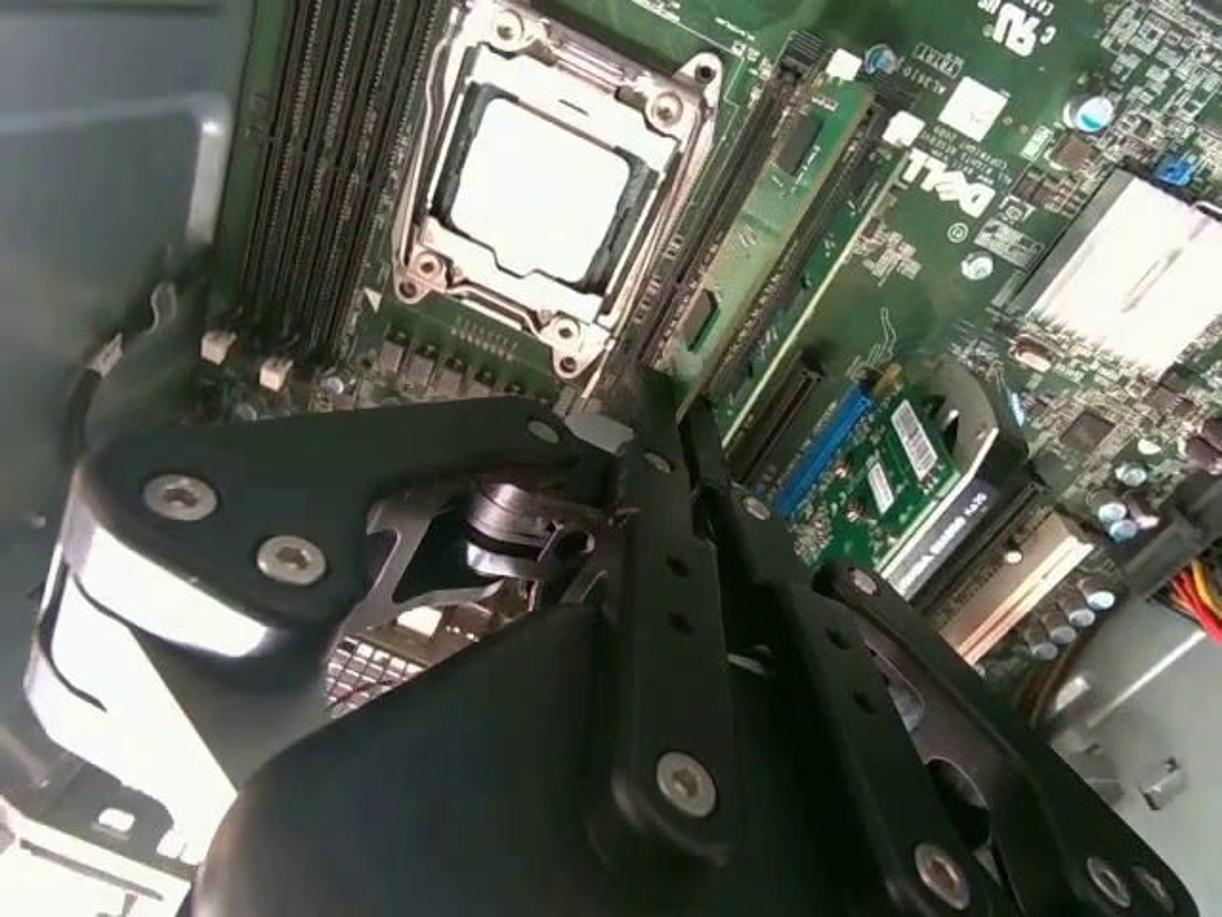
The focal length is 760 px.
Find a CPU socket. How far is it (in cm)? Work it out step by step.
Position in the image: (562, 153)
Edge pixels: (515, 326), (588, 39)
Span in pixels = sqrt((588 - 515)^2 + (326 - 39)^2) = 296 px
Actual span ≈ 8.2 cm
Distance from the camera = focal length * actual span / span in pixels = 760 * 8.2 / 296 = 21.1 cm
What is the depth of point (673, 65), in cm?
20.0
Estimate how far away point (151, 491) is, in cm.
7.3
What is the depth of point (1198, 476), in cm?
23.3
